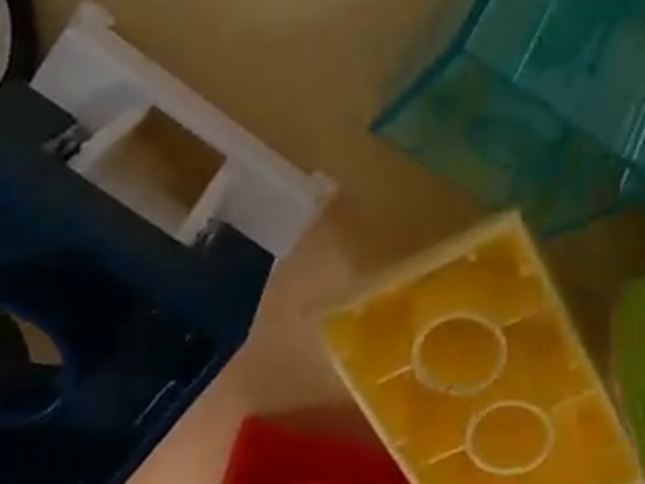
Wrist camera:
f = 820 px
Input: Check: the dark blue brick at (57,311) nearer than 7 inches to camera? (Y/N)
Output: Y.
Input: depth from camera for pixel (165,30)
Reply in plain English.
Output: I'd say 4.8 inches.
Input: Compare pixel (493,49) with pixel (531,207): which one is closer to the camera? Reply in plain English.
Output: Pixel (493,49) is in front.
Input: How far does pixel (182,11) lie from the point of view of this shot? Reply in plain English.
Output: It's roughly 4.8 inches from the lens.
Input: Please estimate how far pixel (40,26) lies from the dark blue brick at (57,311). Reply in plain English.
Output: It's about 2.3 inches.
